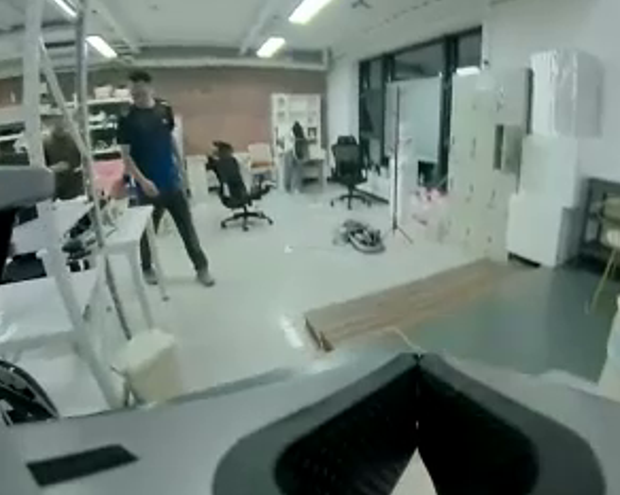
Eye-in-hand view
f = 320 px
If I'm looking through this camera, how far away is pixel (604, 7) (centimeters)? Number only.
126.3
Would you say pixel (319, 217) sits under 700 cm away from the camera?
Yes
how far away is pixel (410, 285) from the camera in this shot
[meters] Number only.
2.291
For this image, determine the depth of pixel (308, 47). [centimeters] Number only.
520.8
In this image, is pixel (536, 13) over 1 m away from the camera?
Yes
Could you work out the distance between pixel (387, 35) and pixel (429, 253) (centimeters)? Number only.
319.6
